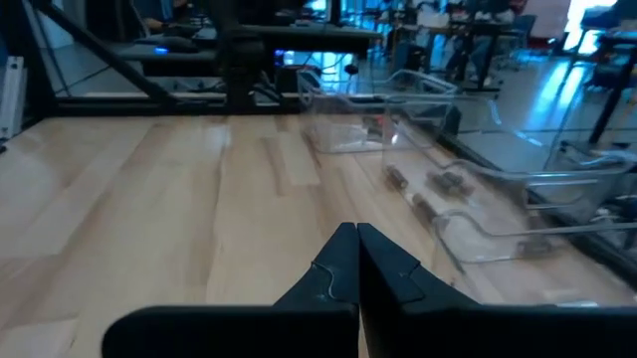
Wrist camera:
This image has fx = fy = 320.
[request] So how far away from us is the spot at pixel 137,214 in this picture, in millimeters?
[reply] 360 millimetres.
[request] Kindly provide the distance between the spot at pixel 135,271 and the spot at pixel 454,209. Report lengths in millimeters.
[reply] 354 millimetres.
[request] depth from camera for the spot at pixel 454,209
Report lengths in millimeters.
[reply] 402 millimetres.
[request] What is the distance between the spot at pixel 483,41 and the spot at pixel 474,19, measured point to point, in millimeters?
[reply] 316 millimetres.
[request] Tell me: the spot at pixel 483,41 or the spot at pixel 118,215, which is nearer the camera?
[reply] The spot at pixel 118,215.
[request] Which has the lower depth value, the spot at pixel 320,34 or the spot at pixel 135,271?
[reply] The spot at pixel 135,271.
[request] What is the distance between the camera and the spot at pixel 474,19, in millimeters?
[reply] 4040 millimetres.
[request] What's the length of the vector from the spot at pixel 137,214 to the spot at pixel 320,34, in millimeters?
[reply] 815 millimetres.
